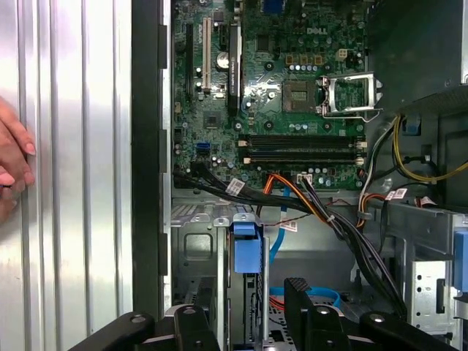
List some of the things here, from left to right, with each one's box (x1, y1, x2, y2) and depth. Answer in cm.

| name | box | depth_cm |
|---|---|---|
| green computer motherboard | [173, 0, 366, 190] | 36.6 |
| black cable bundle | [173, 164, 407, 320] | 28.2 |
| black RAM module | [239, 135, 357, 150] | 36.0 |
| black RAM module | [243, 151, 357, 165] | 35.5 |
| yellow cable | [393, 116, 468, 182] | 35.4 |

